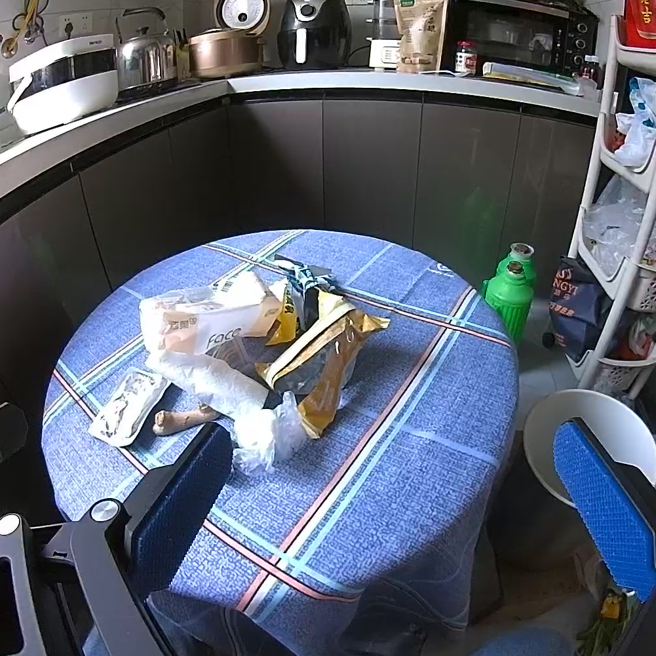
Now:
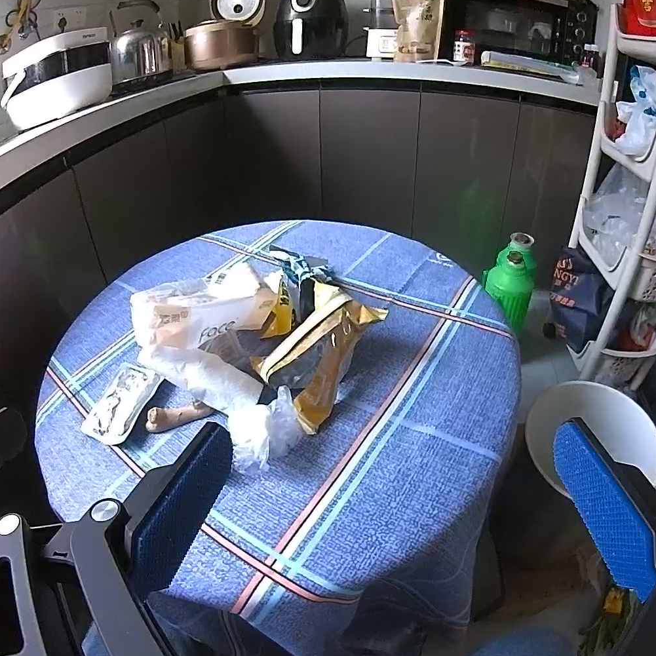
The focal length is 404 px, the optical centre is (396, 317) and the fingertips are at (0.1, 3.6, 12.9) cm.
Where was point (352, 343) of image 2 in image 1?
[355, 350]
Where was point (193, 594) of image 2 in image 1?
[199, 592]
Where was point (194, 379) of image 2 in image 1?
[201, 384]
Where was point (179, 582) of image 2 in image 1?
[185, 580]
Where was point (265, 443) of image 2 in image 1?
[270, 446]
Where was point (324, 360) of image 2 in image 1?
[328, 367]
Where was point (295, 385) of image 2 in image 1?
[299, 391]
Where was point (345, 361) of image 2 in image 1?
[347, 368]
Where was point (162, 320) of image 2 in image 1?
[171, 326]
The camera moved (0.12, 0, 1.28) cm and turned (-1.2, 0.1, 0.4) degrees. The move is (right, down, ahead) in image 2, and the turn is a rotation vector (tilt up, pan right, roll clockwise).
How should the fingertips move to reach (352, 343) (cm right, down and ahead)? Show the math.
Same point in image 1: (355, 350)
Lens distortion: small
Corrected for the turn = (355, 350) rotated by (1.2, -0.1, -0.4) degrees = (355, 342)
Parallax in x = 355 - 352 = 3 px, too small to triangulate
Depth ≈ 38.2 cm
Right of the camera = (x - centre x) · depth / focal length = (352 - 396) · 38.2 / 404 = -4.2 cm
Down from the camera = (y - centre y) · depth / focal length = (343 - 317) · 38.2 / 404 = 2.5 cm
Offset = (right, down, depth) - fingertips = (-4.2, 2.5, 38.2) - (0.1, 3.6, 12.9) = (-4.3, -1.1, 25.3) cm
Between the fingers? no
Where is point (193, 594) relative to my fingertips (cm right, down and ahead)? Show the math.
Same point in image 1: (199, 592)
Lens distortion: too large to triangulate
Depth ≈ 20.8 cm
Right of the camera ≈ -14.4 cm
Down from the camera ≈ 19.7 cm
Offset = (right, down, depth) - fingertips = (-14.4, 19.7, 20.8) - (0.1, 3.6, 12.9) = (-14.5, 16.1, 7.9) cm
Between the fingers? no
